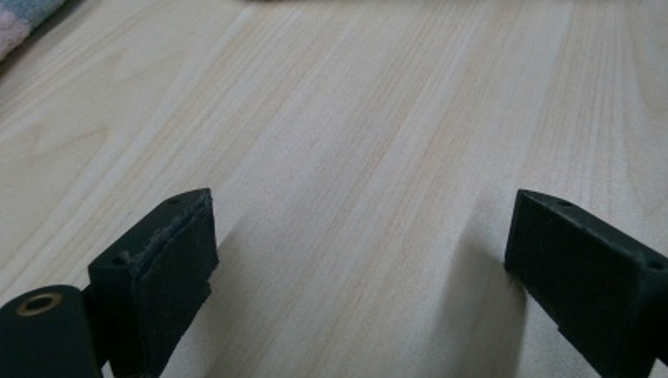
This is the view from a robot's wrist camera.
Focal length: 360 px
Query: Quick one: how much further out is the point at [363, 287] than the point at [20, 357]? No need to be exact. Don't use digits.
Result: Fifty-five millimetres.
Query: what's the real distance the point at [540, 367] to the point at [99, 72]
No need to be exact. Don't use digits.
Result: One hundred seventy-three millimetres.
Query: The point at [99, 72] — depth? No need to be exact. Don't use digits.
Result: One hundred thirty-five millimetres.
Query: Guess how far the point at [388, 99] is from the lens. No need to be exact. Don't use digits.
Result: One hundred thirty-one millimetres.
